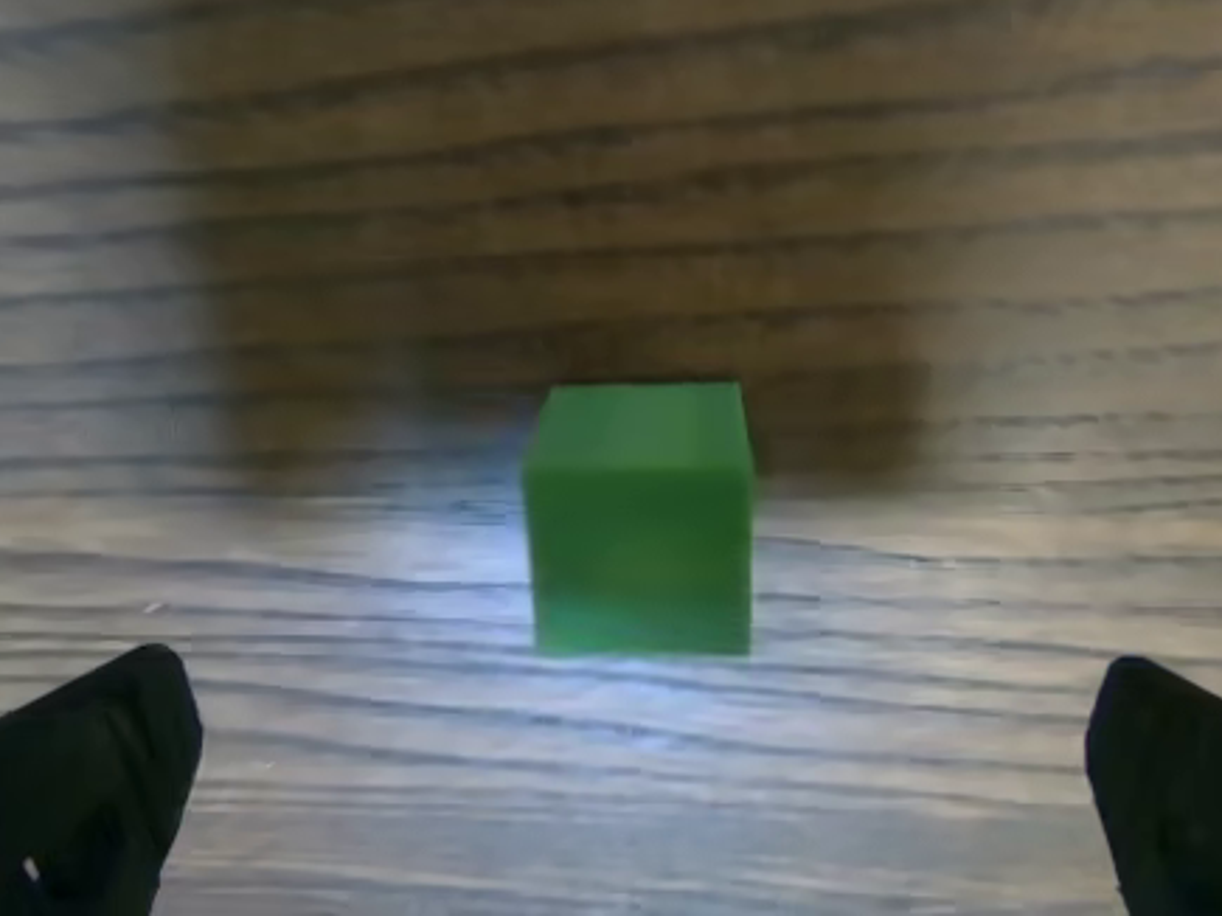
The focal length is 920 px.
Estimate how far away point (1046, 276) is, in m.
0.12
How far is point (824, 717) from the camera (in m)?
0.14
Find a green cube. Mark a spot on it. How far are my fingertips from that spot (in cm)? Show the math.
Where the fingertips would meet: at (639, 702), depth ≈ 9.9 cm
Green cube: at (636, 467), depth ≈ 10.3 cm
Forward = object depth − fingertip depth = 10.3 − 9.9 = 0.4 cm
Right of the fingertips ≈ 0.0 cm
Down from the fingertips ≈ -2.5 cm
Total distance = √(forward² + right² + down²) = √(0.4² + 0.0² + (-2.5)²) = 2.5 cm
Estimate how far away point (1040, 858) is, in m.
0.15
